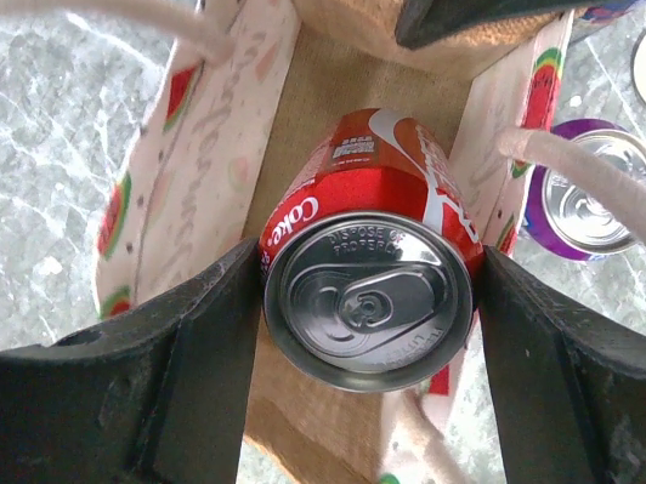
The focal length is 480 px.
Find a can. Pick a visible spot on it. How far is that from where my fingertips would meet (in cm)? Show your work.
Where the fingertips would meet: pixel (384, 256), depth ≈ 14.9 cm
Can: pixel (372, 252), depth ≈ 11.7 cm
Forward = object depth - fingertip depth = 11.7 - 14.9 = -3.2 cm
Right of the fingertips ≈ -0.3 cm
Down from the fingertips ≈ -0.5 cm
Distance = sqrt(forward^2 + right^2 + down^2) = sqrt((-3.2)^2 + (-0.3)^2 + (-0.5)^2) = 3.3 cm
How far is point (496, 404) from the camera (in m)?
0.12
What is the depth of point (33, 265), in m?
0.31
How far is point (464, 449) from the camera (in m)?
0.32
